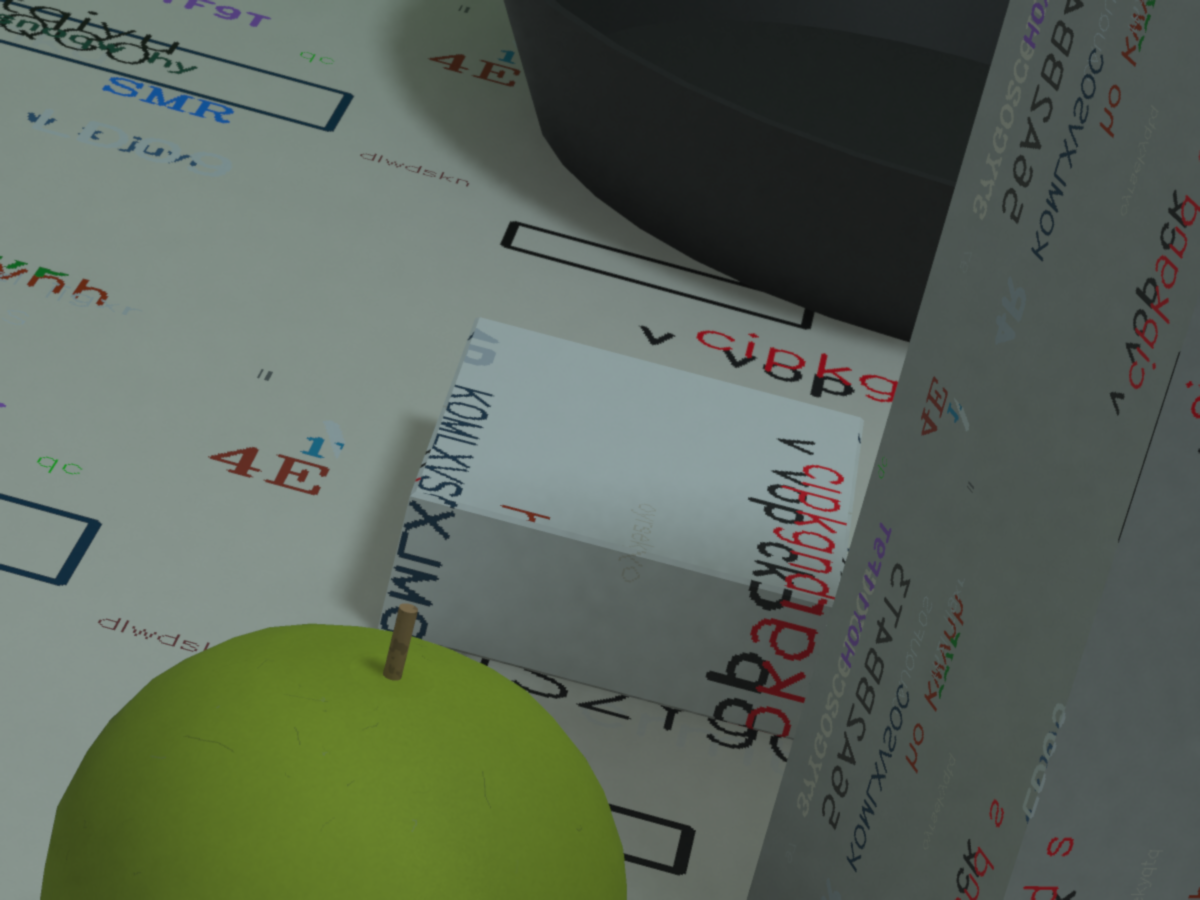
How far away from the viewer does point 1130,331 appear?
1.810 ft

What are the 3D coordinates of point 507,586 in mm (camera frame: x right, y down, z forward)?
(-16, 23, 701)

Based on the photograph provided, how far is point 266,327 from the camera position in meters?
0.810

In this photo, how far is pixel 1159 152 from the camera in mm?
547

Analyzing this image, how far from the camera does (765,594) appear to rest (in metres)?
0.696

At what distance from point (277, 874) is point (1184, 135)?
15.2cm

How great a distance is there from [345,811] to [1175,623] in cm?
12.0

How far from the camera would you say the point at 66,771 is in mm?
642

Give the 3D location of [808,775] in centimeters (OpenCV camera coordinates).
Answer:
(3.2, 5.0, 63.3)

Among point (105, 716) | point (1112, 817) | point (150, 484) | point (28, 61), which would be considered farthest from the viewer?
point (28, 61)

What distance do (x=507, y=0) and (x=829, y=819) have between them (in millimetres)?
337

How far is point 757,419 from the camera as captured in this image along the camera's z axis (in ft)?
2.483

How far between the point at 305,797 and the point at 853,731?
0.124m

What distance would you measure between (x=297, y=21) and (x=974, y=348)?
1.342ft

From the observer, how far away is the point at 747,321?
2.857ft

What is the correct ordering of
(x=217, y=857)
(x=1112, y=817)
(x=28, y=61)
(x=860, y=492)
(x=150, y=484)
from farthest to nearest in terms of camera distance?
(x=28, y=61), (x=860, y=492), (x=150, y=484), (x=1112, y=817), (x=217, y=857)

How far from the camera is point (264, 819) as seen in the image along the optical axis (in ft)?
1.706

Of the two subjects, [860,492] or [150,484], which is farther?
[860,492]

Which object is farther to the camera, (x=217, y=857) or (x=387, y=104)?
(x=387, y=104)

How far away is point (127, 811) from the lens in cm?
52.9

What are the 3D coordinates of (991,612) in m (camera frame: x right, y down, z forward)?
(0.055, 0.023, 0.583)

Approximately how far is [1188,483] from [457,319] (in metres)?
0.306
